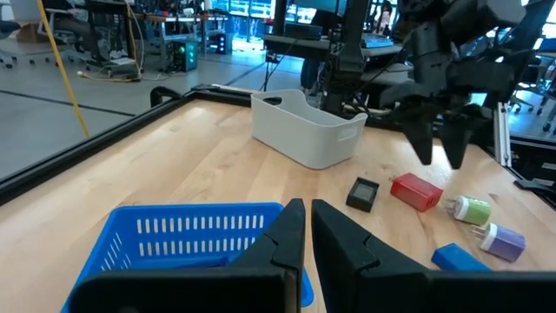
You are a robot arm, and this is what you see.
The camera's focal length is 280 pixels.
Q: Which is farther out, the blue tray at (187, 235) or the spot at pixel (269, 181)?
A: spot at pixel (269, 181)
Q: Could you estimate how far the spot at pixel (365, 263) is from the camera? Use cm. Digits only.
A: 6.0
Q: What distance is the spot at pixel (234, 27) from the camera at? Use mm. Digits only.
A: 4971
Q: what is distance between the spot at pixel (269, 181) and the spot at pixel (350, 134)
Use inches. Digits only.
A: 6.6
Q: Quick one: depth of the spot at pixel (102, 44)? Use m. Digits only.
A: 3.812
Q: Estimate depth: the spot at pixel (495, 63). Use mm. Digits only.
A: 332
